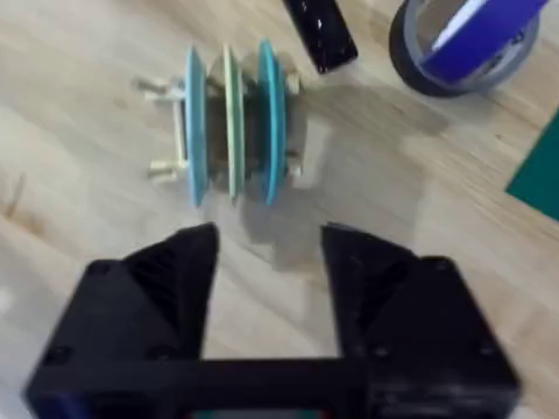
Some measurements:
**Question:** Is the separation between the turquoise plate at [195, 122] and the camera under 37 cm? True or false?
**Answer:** true

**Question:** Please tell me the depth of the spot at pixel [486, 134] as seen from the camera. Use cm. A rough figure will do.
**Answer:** 36 cm

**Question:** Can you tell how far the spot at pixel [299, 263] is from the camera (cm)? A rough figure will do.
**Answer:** 38 cm

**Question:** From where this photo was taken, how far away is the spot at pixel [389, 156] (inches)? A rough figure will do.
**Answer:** 14 in

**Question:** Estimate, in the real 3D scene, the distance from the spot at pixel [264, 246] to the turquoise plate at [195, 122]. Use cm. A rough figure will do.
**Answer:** 16 cm

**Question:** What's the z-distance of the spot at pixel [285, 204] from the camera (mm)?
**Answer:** 372 mm

